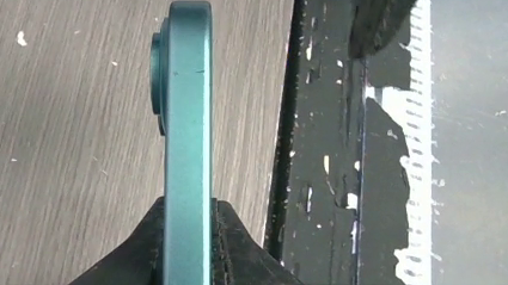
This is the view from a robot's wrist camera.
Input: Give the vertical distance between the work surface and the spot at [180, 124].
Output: 248 millimetres
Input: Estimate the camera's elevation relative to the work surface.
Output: 327 millimetres
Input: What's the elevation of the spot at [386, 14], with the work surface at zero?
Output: 255 millimetres
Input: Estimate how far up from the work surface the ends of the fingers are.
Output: 186 millimetres
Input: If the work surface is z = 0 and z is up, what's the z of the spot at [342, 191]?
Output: 0 millimetres
